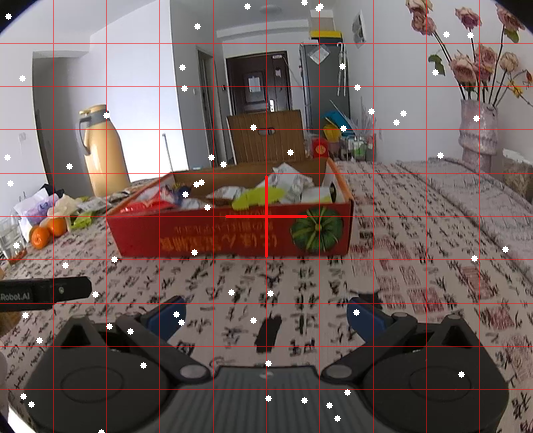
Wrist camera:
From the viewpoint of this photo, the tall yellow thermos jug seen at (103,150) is 0.62 m away.
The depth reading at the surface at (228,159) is 4.19 m.
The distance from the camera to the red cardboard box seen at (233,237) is 0.29 m.
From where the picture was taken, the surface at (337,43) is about 2.25 m away.
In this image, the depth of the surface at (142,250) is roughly 0.32 m.
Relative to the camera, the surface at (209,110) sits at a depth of 3.48 m.
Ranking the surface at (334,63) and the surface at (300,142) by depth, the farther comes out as the surface at (334,63).
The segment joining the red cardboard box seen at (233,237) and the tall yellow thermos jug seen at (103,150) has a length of 0.64 m.
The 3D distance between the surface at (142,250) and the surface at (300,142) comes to 1.11 m.
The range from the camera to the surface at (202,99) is 3.14 m.
